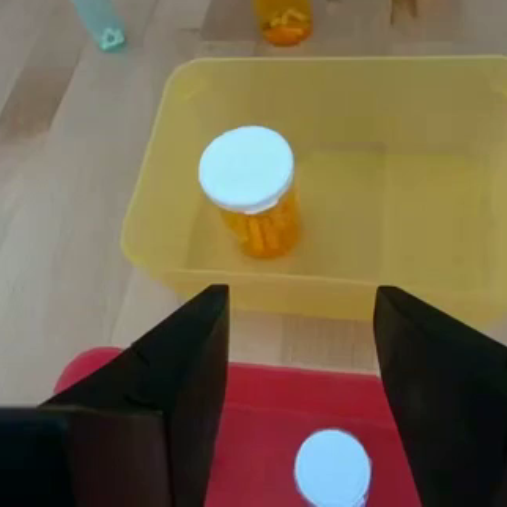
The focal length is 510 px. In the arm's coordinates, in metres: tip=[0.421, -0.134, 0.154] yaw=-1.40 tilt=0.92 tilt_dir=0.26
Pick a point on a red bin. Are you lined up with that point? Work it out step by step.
Red bin: pixel (266, 403)
Spot straight below the gripper: (316, 447)
Error right in the picture ≈ -0.022 m
Error up in the picture ≈ 0.019 m
Picture right, in the arm's axes = (cos(yaw), sin(yaw)) = (cos(-1.40), sin(-1.40)) = (0.170, -0.985)
Picture up, in the arm's axes = (-sin(yaw), cos(yaw)) = (0.985, 0.170)
Move = error right × picture right + error up × picture up = -0.022 × (0.170, -0.985) + 0.019 × (0.985, 0.170) = (0.015, 0.025) m
New position = tip + move = (0.421, -0.134) + (0.015, 0.025) = (0.436, -0.109) m
Length of the move = √(0.015² + 0.025²) = 0.029 m
Lined up (within 0.02 m)? 0.029 ≥ 0.02, so no
